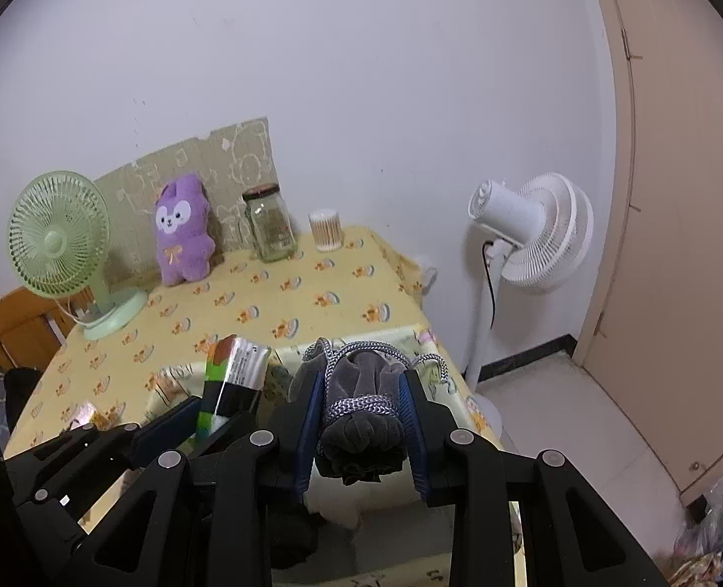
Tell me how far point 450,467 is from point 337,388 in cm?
5.2

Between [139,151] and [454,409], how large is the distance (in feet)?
2.399

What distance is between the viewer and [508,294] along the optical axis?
910mm

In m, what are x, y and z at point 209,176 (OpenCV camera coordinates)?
(-0.322, -0.251, 0.562)

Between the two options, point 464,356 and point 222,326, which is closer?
point 222,326

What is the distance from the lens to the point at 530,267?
562 millimetres

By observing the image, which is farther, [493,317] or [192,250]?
[493,317]

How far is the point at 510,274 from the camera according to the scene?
621 mm

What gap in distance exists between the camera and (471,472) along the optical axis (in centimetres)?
6.2

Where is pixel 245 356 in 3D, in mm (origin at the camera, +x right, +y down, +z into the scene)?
(-60, 32, 147)

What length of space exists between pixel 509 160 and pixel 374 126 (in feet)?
1.205

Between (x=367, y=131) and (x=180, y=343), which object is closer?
(x=180, y=343)

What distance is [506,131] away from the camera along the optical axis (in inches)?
25.03

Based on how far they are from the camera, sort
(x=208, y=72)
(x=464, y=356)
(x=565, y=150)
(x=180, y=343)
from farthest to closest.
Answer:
(x=464, y=356) > (x=565, y=150) > (x=208, y=72) > (x=180, y=343)

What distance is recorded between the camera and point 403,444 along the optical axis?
99mm

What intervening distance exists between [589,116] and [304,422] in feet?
3.525

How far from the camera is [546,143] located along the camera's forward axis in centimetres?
66.5

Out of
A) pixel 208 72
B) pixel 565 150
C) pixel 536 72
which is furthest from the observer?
pixel 565 150

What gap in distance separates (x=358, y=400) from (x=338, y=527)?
0.132m

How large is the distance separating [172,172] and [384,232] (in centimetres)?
50.8

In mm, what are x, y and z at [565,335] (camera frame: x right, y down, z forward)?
(884, 175, 1106)

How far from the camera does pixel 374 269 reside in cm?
48.5

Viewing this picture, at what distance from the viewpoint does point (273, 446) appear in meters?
0.073
